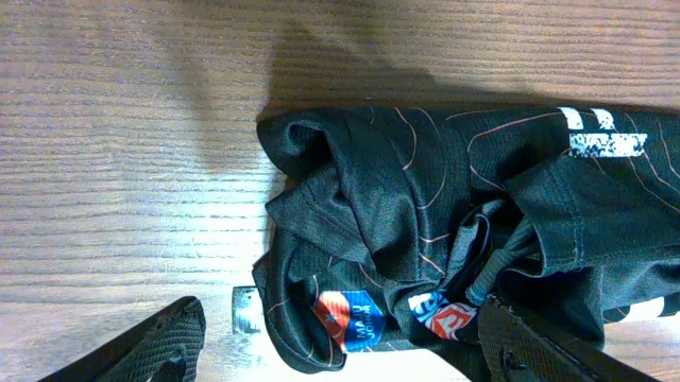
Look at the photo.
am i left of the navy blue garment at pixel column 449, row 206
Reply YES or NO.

YES.

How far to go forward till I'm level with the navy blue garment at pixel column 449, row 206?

4.6 cm forward.

